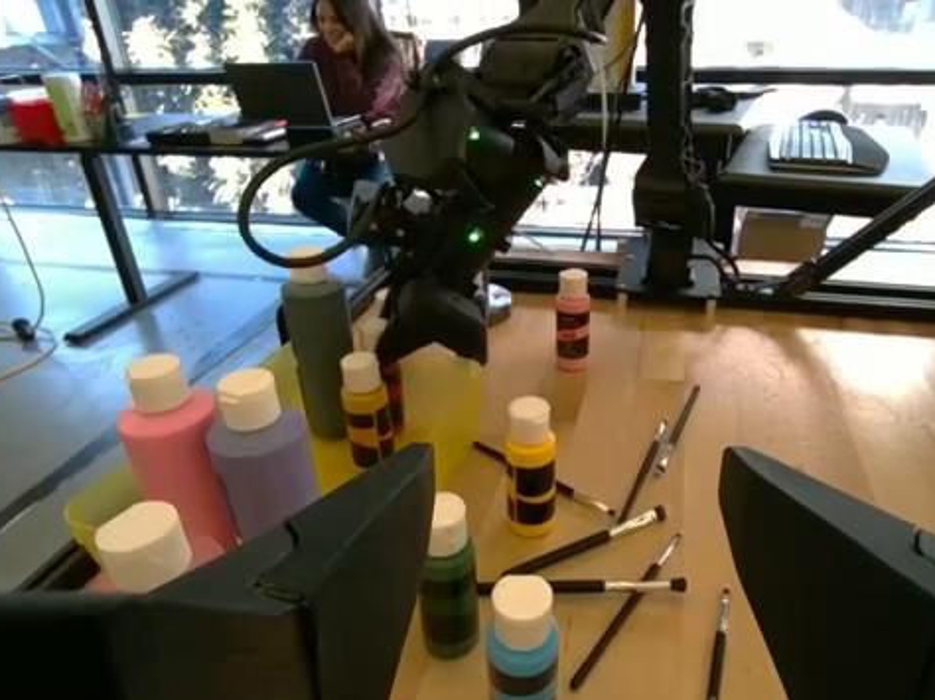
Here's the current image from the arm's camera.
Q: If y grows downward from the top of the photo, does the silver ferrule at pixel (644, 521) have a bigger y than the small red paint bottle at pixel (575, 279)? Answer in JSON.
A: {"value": "yes"}
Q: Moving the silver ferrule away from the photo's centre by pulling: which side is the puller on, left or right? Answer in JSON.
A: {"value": "right"}
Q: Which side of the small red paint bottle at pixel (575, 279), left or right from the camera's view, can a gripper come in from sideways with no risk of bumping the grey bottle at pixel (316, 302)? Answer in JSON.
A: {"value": "right"}
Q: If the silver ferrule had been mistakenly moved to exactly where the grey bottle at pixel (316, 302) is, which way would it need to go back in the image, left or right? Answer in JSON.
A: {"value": "right"}
